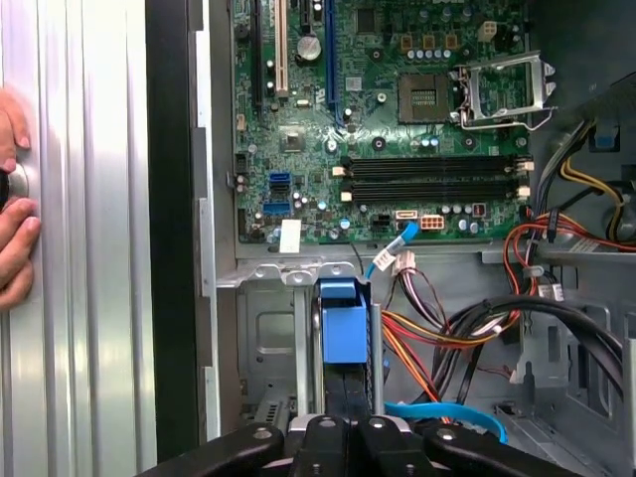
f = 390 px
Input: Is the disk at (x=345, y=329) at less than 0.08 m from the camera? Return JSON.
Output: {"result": false}
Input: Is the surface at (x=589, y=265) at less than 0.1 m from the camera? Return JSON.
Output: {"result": false}
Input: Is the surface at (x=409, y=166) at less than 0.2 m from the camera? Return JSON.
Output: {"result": false}
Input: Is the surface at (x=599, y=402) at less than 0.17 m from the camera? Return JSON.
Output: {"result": false}
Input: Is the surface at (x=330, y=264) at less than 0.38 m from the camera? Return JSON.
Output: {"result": true}
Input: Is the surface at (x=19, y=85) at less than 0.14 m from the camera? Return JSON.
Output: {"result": false}
